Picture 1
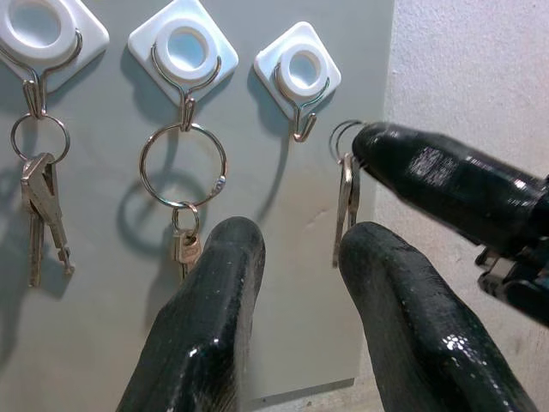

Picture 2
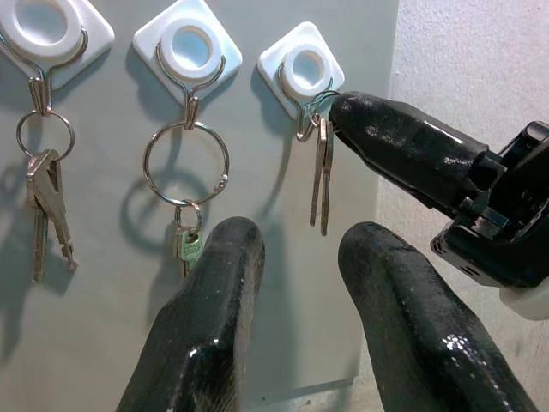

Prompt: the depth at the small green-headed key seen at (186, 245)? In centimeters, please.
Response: approx. 17.7 cm

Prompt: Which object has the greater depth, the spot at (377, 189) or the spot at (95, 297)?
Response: the spot at (377, 189)

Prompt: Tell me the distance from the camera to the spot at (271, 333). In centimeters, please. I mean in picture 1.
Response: approx. 21.5 cm

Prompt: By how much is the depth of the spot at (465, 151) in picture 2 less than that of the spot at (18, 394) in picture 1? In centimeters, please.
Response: 3.5 cm

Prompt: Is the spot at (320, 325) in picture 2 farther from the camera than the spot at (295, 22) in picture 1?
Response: yes

